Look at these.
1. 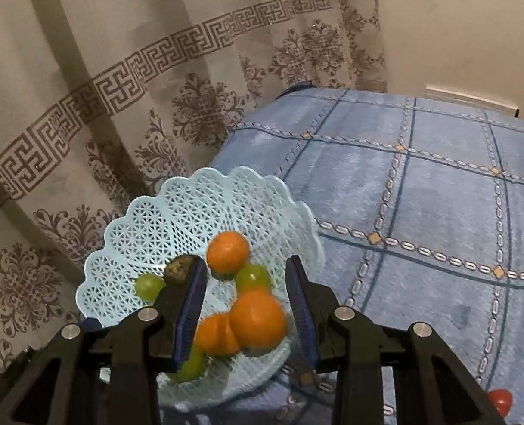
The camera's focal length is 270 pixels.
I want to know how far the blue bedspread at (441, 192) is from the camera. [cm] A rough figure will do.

Estimated at 22 cm.

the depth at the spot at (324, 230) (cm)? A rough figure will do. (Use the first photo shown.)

24 cm, roughly.

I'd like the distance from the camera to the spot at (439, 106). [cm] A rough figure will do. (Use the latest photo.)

Roughly 33 cm from the viewpoint.

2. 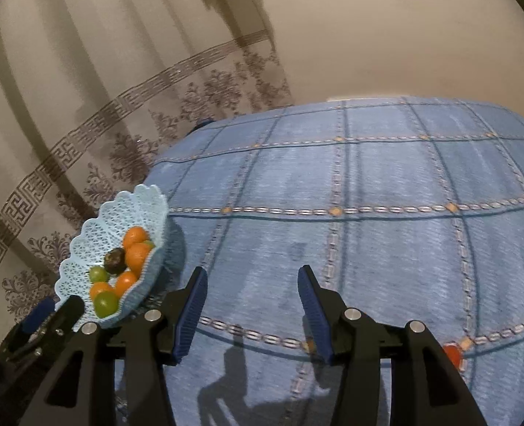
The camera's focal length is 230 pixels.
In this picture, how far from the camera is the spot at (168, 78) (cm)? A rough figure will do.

Roughly 48 cm from the viewpoint.

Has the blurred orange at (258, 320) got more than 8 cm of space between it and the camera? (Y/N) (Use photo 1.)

Y

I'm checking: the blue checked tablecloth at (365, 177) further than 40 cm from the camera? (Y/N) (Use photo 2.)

N

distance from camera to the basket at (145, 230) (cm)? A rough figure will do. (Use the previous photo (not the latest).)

The basket at (145, 230) sits about 27 cm away.

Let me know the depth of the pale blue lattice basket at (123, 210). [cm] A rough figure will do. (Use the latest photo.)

Maybe 30 cm.

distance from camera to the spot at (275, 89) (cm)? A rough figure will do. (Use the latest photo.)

It's 96 cm away.

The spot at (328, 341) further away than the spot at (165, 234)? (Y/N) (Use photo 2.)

N

